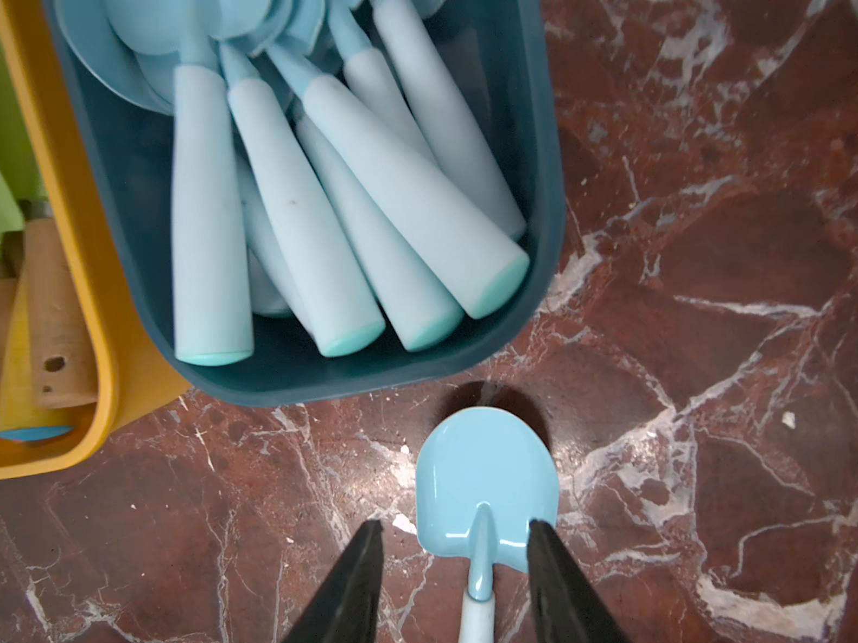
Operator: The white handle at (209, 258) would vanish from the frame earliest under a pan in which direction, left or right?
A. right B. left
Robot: A
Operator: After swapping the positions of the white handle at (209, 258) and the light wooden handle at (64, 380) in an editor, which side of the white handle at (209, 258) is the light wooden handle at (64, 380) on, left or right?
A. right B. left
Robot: A
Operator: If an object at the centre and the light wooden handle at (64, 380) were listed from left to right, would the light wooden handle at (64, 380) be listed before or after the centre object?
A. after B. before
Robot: B
